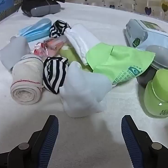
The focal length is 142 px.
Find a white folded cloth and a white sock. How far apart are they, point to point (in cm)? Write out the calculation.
White folded cloth: at (82, 40), depth ~ 22.8 cm
White sock: at (82, 91), depth ~ 16.3 cm
Gap across the image ~ 7.9 cm
Depth gap = 22.8 - 16.3 = 6.5 cm
Straight-line distance = sqrt(gap across the image**2 + depth gap**2) = sqrt(7.9**2 + 6.5**2) = 10.2 cm
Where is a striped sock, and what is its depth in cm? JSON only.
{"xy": [55, 75], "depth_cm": 21.3}
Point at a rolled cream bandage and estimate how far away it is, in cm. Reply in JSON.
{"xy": [27, 82], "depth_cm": 17.0}
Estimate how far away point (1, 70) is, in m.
0.239
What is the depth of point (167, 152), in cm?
6.7
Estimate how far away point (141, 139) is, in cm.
8.3
